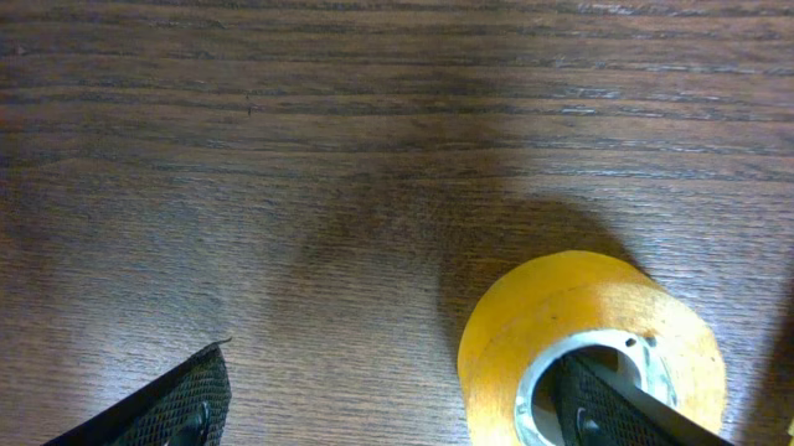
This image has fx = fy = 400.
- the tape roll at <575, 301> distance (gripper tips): 44 millimeters
